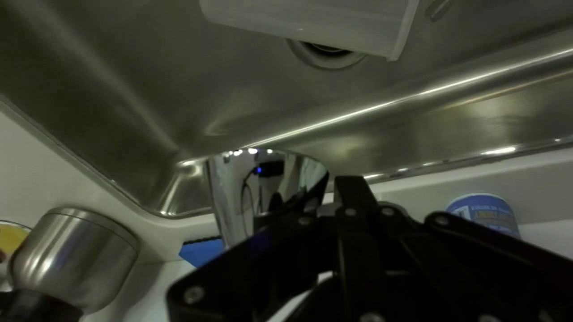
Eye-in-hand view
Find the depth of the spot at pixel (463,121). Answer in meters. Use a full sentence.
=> Relative to the camera, the spot at pixel (463,121) sits at a depth of 0.36 m.
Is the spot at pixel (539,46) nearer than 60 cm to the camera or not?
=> yep
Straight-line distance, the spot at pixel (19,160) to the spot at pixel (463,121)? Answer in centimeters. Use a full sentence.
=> The spot at pixel (19,160) and the spot at pixel (463,121) sit about 59 cm from each other.
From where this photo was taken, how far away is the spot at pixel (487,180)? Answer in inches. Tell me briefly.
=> The depth of the spot at pixel (487,180) is 13 in.
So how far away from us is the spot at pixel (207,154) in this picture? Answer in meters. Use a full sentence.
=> Along the camera's viewing axis, the spot at pixel (207,154) is 0.56 m out.
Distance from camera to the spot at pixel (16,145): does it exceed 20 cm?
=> yep
